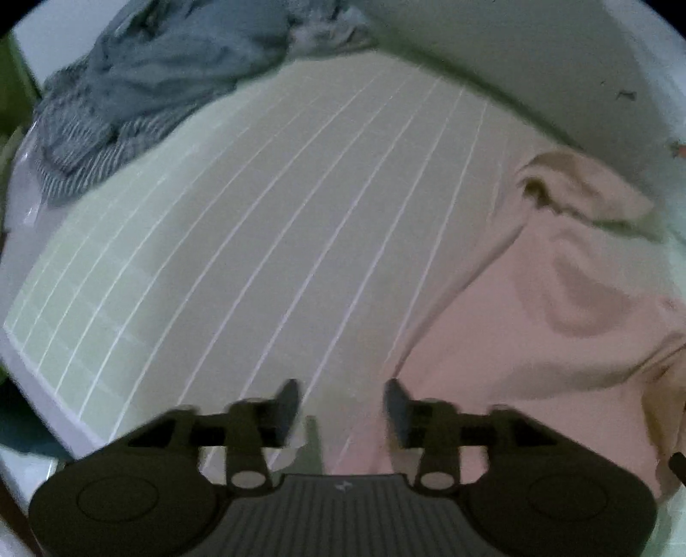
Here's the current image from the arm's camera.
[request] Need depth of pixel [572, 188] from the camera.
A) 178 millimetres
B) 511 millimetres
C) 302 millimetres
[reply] C) 302 millimetres
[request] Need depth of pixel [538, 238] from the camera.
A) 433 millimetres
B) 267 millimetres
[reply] B) 267 millimetres
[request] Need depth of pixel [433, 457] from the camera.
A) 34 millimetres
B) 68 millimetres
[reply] B) 68 millimetres
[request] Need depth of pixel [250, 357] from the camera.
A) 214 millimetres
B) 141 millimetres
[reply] A) 214 millimetres
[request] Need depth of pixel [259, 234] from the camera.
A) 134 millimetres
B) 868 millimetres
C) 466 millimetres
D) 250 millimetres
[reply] D) 250 millimetres
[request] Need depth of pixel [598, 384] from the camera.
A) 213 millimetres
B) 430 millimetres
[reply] A) 213 millimetres
